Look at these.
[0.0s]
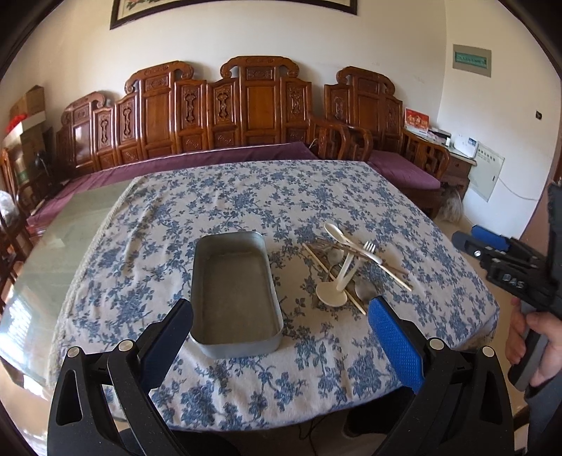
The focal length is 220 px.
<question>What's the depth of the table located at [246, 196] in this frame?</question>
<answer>Approx. 59.5 cm.</answer>
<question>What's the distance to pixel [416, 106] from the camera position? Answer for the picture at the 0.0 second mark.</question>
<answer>Approx. 137.3 cm.</answer>
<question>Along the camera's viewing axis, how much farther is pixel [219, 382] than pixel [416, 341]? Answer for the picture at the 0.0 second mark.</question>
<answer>Approx. 16.2 cm.</answer>
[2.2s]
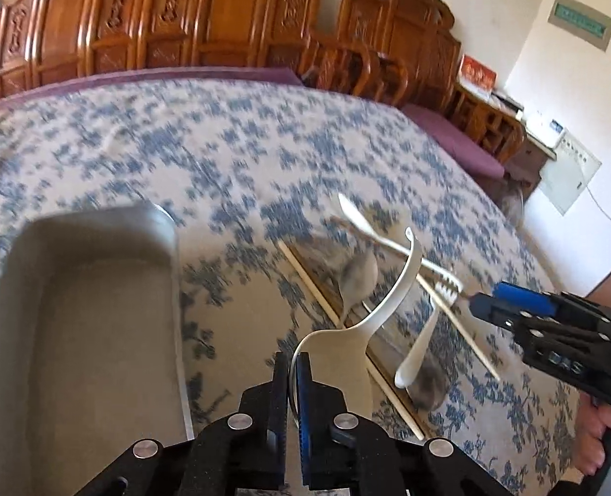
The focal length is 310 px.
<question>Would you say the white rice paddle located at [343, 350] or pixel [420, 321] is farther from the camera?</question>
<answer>Pixel [420, 321].</answer>
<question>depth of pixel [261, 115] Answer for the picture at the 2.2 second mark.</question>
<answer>Approx. 45.9 cm.</answer>
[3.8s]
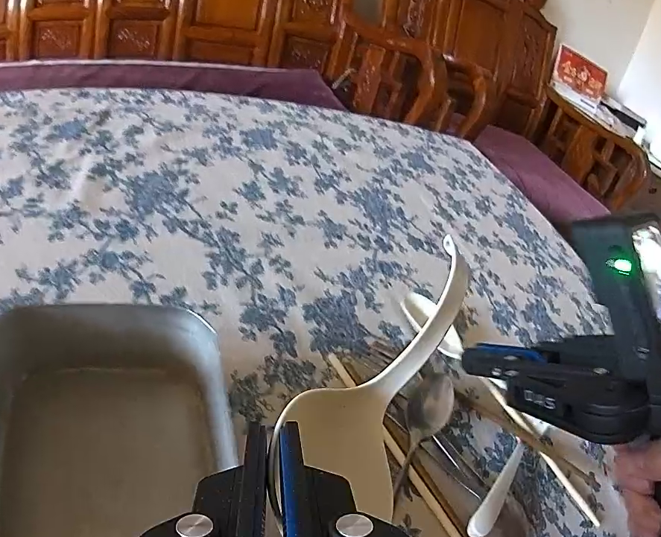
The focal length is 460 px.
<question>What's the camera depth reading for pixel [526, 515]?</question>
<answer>Approx. 25.0 cm.</answer>
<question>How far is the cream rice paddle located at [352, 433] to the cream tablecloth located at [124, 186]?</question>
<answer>Approx. 33.9 cm.</answer>
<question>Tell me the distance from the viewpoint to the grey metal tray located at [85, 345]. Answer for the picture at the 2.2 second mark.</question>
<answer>Approx. 15.3 cm.</answer>
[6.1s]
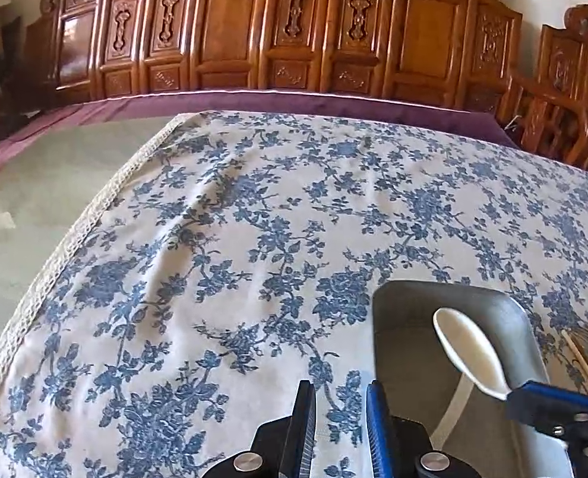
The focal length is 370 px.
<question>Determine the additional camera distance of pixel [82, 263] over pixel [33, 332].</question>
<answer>Approx. 7.1 cm.</answer>
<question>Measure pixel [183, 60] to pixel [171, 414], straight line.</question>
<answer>Approx. 134.9 cm.</answer>
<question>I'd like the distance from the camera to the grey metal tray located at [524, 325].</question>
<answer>Approx. 22.5 cm.</answer>
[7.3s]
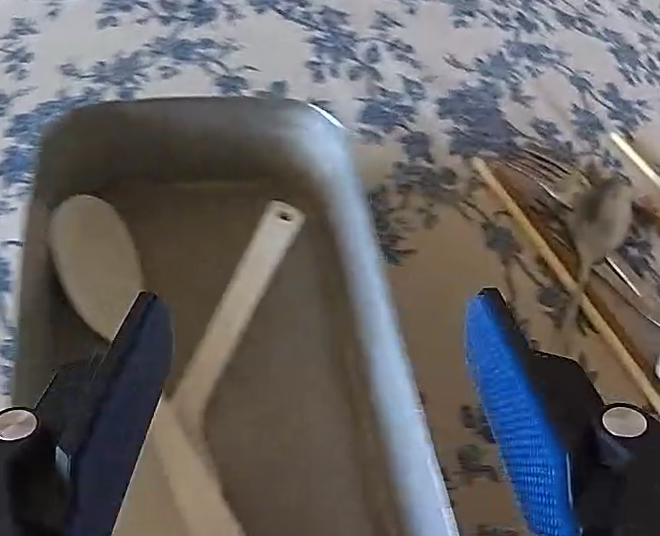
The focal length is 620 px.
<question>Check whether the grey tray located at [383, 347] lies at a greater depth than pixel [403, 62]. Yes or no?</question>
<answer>No.</answer>
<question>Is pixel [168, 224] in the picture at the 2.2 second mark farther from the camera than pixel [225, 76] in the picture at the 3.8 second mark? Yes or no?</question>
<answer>No.</answer>
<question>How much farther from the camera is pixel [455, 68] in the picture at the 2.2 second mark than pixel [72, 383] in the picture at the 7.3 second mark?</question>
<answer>121.9 cm.</answer>
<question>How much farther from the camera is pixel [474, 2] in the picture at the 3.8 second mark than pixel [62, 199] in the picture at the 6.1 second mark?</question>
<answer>84.6 cm.</answer>
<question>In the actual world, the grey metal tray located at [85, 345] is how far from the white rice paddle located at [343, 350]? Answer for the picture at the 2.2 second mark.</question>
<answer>Approx. 16.3 cm.</answer>
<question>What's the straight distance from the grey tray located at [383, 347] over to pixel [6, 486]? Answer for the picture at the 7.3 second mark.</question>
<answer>Approx. 15.4 cm.</answer>
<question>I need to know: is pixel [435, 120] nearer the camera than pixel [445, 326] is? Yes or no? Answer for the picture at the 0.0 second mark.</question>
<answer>No.</answer>
